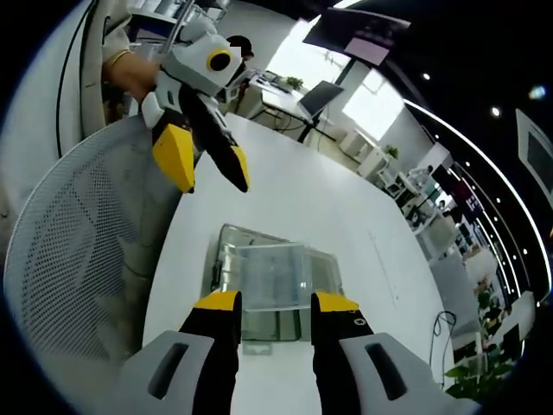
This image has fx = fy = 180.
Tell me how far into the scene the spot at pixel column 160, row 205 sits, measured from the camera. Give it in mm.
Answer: 263
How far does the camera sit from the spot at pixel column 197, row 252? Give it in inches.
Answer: 10.1
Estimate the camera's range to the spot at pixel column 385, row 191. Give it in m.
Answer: 3.145
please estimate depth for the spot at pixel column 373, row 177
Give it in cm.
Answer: 346.5
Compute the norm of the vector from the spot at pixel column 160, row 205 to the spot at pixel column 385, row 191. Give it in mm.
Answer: 3732
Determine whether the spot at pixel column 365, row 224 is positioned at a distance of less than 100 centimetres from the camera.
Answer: Yes.
